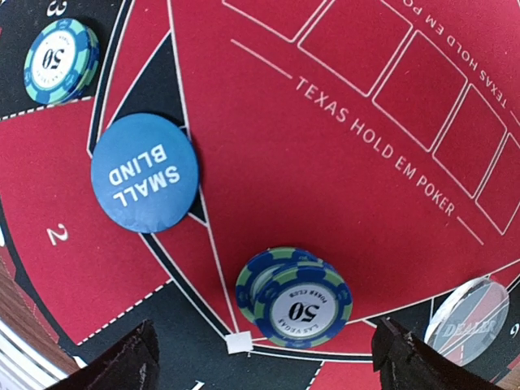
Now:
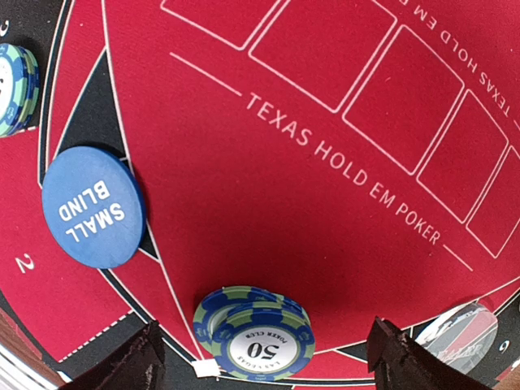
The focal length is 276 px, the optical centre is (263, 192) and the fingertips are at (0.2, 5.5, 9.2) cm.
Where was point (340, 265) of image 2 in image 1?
[372, 230]
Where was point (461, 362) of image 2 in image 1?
[478, 339]
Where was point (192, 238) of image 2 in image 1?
[241, 202]
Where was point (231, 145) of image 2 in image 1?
[283, 118]
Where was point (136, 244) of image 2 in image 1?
[187, 207]
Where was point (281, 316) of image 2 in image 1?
[324, 272]
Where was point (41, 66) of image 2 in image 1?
[102, 42]
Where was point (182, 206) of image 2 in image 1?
[235, 171]
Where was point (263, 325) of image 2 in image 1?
[307, 282]
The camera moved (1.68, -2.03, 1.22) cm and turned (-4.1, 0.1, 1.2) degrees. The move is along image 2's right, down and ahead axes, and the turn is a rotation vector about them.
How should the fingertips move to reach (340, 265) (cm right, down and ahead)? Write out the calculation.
Match in image 1: (372, 230)
Lens distortion: small
Corrected for the turn = (372, 230) rotated by (4.1, -0.1, -1.2) degrees = (371, 208)
Disparity in y = 208 − 265 = -57 px
Pixels from centre = 208 − 192 = 16 px
Depth = (focal length × move down − pixels from centre × move ahead) / disparity = (276 × (-2.03) − 16 × 1.22) / (-57) = (-560.28 − 19.52) / (-57) = -579.8 / (-57) = 10.2 cm
Right of the camera ≈ 3.0 cm
Down from the camera ≈ 2.8 cm
Offset = (right, down, depth) − fingertips = (3.0, 2.8, 10.2) − (0.2, 5.5, 9.2) = (2.8, -2.7, 1.0) cm
Between the fingers? no
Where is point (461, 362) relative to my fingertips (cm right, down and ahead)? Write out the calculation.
Match in image 1: (478, 339)
Lens distortion: too large to triangulate
Depth by eye ≈ 11.0 cm
Right of the camera ≈ 11.5 cm
Down from the camera ≈ 9.9 cm
Offset = (right, down, depth) − fingertips = (11.5, 9.9, 11.0) − (0.2, 5.5, 9.2) = (11.3, 4.4, 1.8) cm
Between the fingers? no
